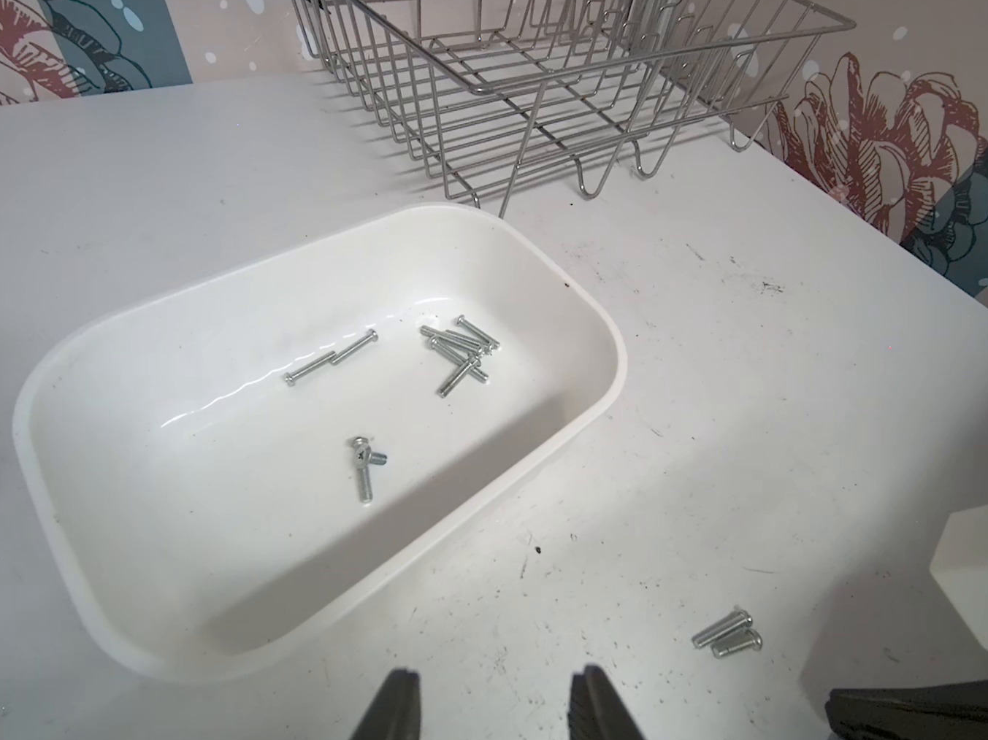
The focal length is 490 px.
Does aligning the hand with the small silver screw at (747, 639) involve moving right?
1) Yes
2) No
1) Yes
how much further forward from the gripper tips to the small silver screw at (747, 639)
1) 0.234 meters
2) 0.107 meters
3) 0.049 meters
2) 0.107 meters
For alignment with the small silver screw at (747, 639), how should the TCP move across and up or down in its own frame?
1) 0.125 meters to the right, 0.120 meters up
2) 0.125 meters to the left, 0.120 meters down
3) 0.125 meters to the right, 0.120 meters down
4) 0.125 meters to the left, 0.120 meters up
3) 0.125 meters to the right, 0.120 meters down
